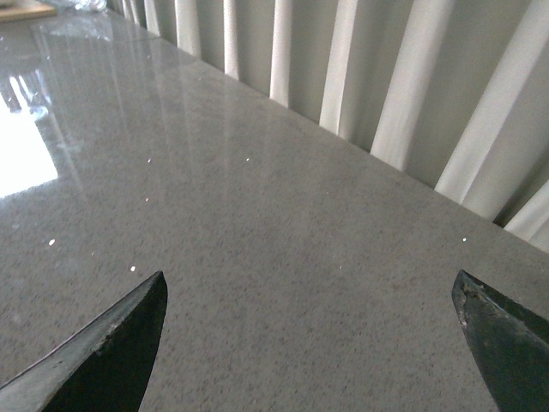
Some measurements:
The curtain near column 360, row 69 is at a depth of 64.1 centimeters.
The spot at column 190, row 145 is at a depth of 66.5 centimeters.
The spot at column 508, row 207 is at a depth of 57.4 centimeters.
The spot at column 78, row 378 is at a depth of 6.2 centimeters.
The spot at column 334, row 221 is at a depth of 53.9 centimeters.
The spot at column 377, row 218 is at a depth of 55.6 centimeters.
From the lens, the spot at column 223, row 78 is about 94.9 centimeters away.
The vector from the spot at column 190, row 145 to the curtain near column 360, row 69 has a length of 35.4 centimeters.
